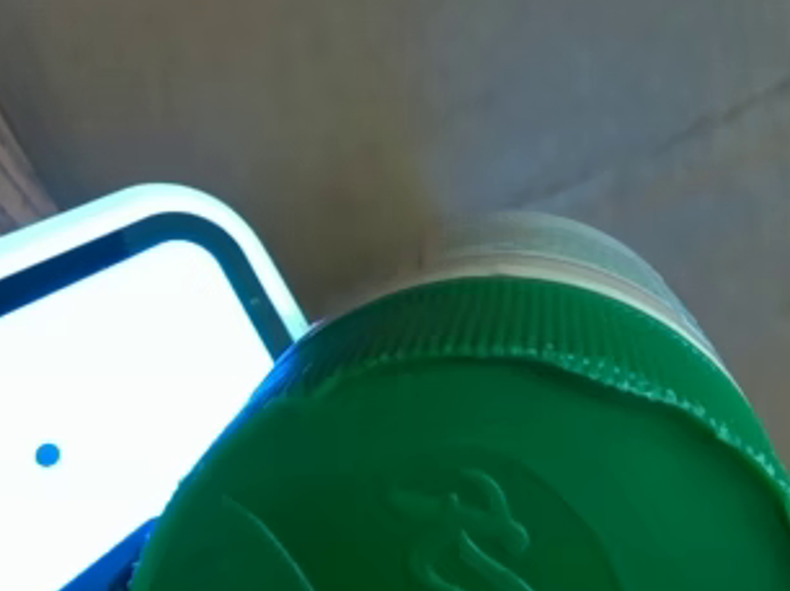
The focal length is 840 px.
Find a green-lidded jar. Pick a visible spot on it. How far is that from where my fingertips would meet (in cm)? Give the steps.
Where the fingertips would meet: pixel (512, 567), depth ≈ 9.5 cm
Green-lidded jar: pixel (489, 535), depth ≈ 6.8 cm
Ahead = object depth - fingertip depth = 6.8 - 9.5 = -2.7 cm
Right of the fingertips ≈ -0.2 cm
Down from the fingertips ≈ -1.3 cm
Distance = √(ahead² + right² + down²) = √((-2.7)² + (-0.2)² + (-1.3)²) = 3.0 cm
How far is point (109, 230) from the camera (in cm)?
16.5
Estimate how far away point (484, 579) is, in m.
0.07
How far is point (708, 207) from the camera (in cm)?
19.7
